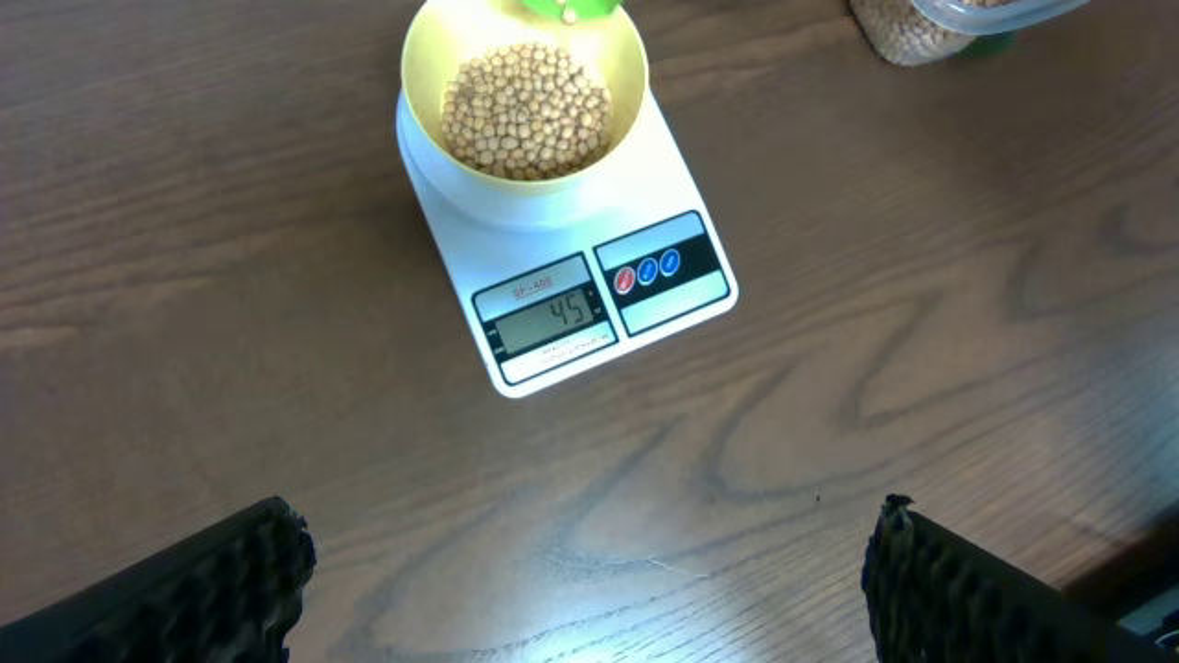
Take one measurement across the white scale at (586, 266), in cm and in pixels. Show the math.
Physical size ≈ 14.9 cm
Edges: (442, 254), (681, 158)
Size in the image = √((681 − 442)² + (254 − 158)²) = 258 px
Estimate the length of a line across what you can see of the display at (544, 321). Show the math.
Physical size ≈ 5.0 cm
Edges: (502, 338), (586, 305)
Size in the image = √((586 − 502)² + (338 − 305)²) = 90 px
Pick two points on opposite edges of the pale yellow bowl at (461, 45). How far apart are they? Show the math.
Physical size ≈ 11.5 cm
Edges: (406, 97), (643, 97)
Size in the image = 643 − 406 = 237 px
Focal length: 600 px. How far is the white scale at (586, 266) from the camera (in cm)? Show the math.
Depth = focal length × physical size / size in the image = 600 × 14.9 / 258 = 34.7 cm
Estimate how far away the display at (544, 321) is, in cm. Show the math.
Depth = focal length × physical size / size in the image = 600 × 5.0 / 90 = 33.3 cm
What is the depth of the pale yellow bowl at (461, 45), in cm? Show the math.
Depth = focal length × physical size / size in the image = 600 × 11.5 / 237 = 29.1 cm
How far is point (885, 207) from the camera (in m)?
0.387
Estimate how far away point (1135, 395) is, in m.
0.382
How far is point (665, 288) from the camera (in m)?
0.341
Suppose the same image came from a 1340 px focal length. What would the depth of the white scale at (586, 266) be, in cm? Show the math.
Depth = focal length × physical size / size in the image = 1340 × 14.9 / 258 = 77.4 cm
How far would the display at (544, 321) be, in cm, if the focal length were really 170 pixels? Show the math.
Depth = focal length × physical size / size in the image = 170 × 5.0 / 90 = 9.4 cm
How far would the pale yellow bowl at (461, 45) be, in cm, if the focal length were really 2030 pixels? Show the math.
Depth = focal length × physical size / size in the image = 2030 × 11.5 / 237 = 98.5 cm
